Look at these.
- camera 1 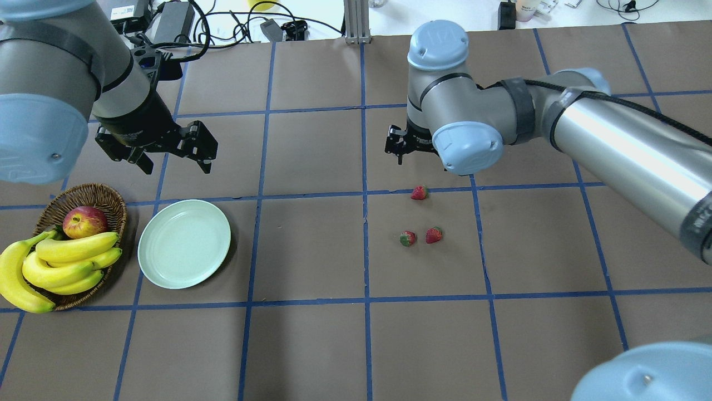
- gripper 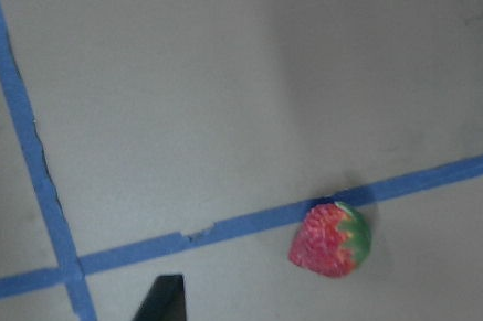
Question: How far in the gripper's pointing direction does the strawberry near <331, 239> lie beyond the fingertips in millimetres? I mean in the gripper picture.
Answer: 58

